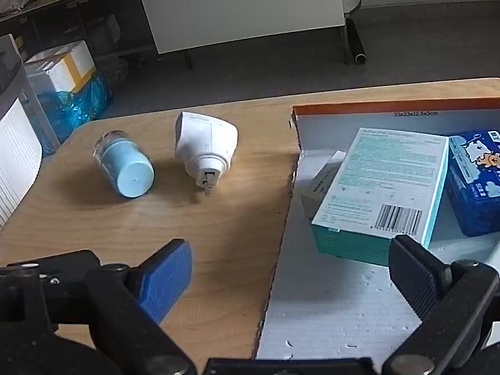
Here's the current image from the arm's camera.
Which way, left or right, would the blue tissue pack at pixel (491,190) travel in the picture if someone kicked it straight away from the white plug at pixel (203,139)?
Right.

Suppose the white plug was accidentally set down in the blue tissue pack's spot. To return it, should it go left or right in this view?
Left.

